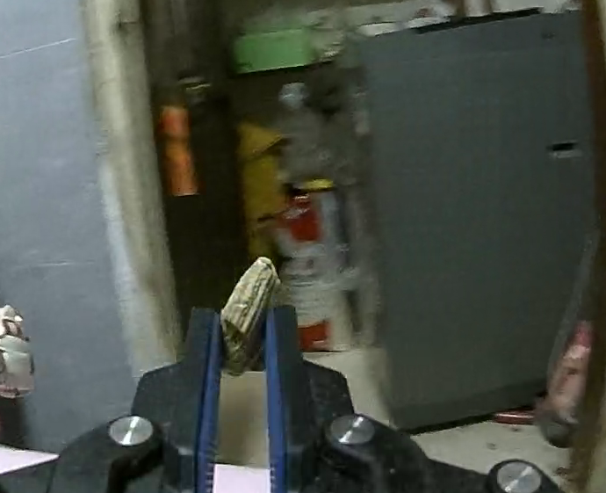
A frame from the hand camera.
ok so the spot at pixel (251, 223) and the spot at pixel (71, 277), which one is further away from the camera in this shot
the spot at pixel (251, 223)
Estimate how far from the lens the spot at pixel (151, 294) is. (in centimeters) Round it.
approx. 72 centimeters
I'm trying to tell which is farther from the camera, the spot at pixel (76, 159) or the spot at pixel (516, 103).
the spot at pixel (516, 103)
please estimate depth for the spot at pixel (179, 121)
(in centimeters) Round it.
approx. 142 centimeters
